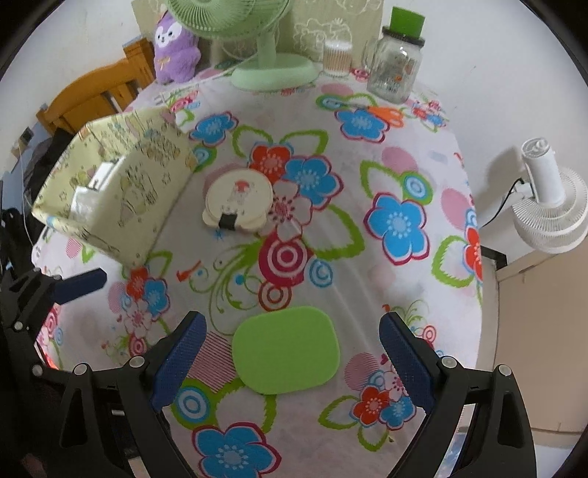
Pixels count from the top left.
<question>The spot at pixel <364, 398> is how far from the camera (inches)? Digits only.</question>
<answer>6.6</answer>
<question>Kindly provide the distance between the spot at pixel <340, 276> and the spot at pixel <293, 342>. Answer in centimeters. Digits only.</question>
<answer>7.5</answer>
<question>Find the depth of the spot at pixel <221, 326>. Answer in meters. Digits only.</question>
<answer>0.194</answer>
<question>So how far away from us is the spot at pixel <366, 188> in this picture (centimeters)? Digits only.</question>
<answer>24.3</answer>
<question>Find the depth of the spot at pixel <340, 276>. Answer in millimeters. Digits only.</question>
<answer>208</answer>
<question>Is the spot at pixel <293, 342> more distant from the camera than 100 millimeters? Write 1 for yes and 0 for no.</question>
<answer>1</answer>
